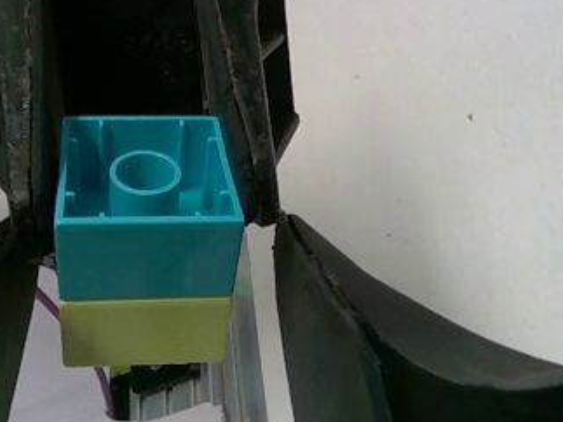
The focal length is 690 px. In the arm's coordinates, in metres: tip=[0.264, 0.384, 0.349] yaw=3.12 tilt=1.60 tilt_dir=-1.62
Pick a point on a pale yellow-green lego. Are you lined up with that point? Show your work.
Pale yellow-green lego: at (168, 332)
Where the gripper would land if lowered straight down: (156, 227)
Error right in the picture ≈ 0.008 m
Error up in the picture ≈ -0.028 m
Picture right, in the arm's axes = (cos(yaw), sin(yaw)) = (cos(3.12), sin(3.12)) = (-1.000, 0.022)
Picture up, in the arm's axes = (-sin(yaw), cos(yaw)) = (-0.022, -1.000)
Move = error right · picture right + error up · picture up = 0.008 · (-1.000, 0.022) + (-0.028) · (-0.022, -1.000) = (-0.007, 0.028) m
Goal = tip + move = (0.264, 0.384) + (-0.007, 0.028) = (0.257, 0.412) m
Length of the move = √((-0.007)² + 0.028²) = 0.029 m
Lined up (within 0.02 m)? 0.029 ≥ 0.02, so no
